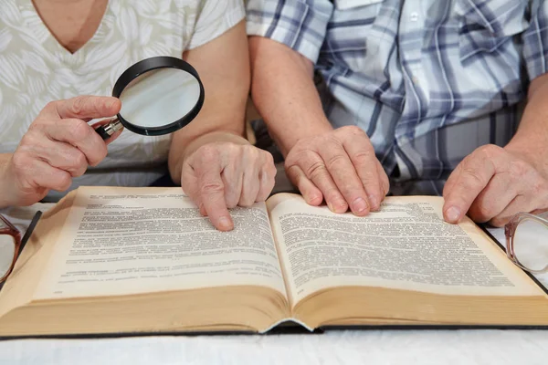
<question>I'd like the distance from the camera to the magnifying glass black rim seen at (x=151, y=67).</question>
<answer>0.672m</answer>
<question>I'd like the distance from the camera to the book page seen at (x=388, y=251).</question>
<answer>0.687m</answer>
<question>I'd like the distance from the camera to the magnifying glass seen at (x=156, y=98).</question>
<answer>0.700m</answer>
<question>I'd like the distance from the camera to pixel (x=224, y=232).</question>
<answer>0.699m</answer>
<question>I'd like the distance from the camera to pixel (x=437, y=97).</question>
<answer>0.915m</answer>
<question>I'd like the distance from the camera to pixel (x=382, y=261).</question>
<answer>0.671m</answer>
